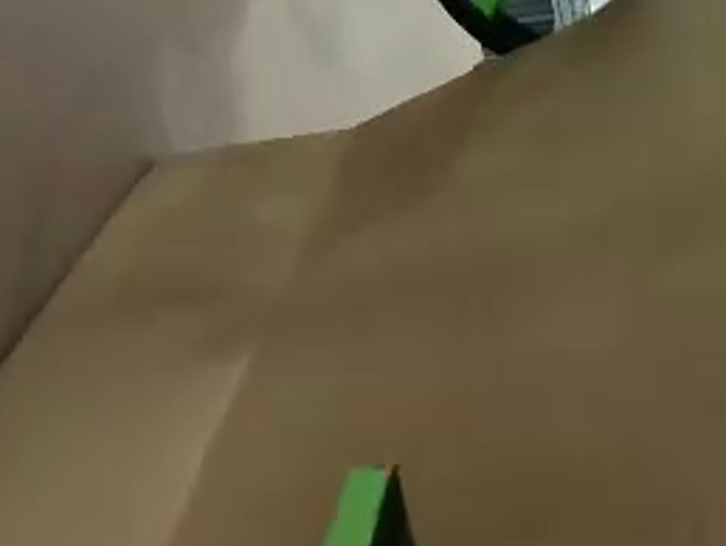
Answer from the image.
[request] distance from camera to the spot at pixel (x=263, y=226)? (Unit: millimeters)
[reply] 291 millimeters
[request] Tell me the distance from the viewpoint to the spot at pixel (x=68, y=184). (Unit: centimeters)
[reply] 32.5 centimeters
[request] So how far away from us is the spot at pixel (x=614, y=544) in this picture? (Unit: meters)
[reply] 0.138 meters
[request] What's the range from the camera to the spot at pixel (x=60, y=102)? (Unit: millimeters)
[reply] 322 millimeters
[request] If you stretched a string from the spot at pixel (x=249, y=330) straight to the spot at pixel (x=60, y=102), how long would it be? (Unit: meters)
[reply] 0.123 meters
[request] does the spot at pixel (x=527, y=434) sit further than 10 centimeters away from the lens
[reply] yes
